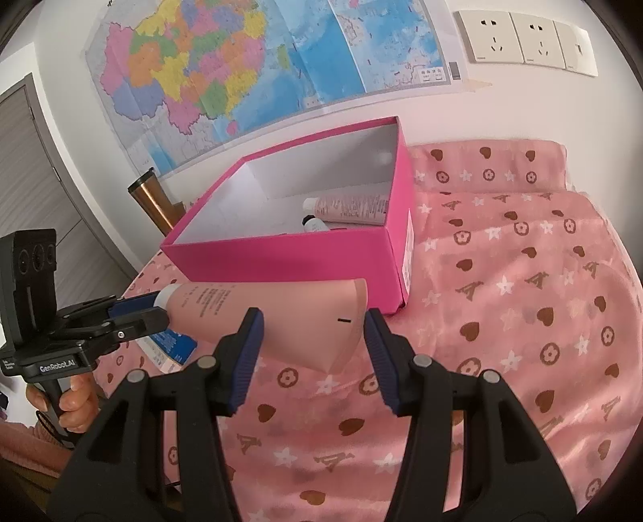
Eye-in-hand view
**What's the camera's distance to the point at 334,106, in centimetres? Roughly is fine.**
It's 35 cm away.

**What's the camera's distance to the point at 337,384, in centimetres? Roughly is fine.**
It's 18 cm away.

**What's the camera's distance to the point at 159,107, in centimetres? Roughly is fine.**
It's 45 cm away.

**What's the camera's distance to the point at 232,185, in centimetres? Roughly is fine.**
It's 41 cm away.

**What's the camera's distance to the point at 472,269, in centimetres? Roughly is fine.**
It's 21 cm away.

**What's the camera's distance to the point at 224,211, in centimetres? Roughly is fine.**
It's 39 cm away.

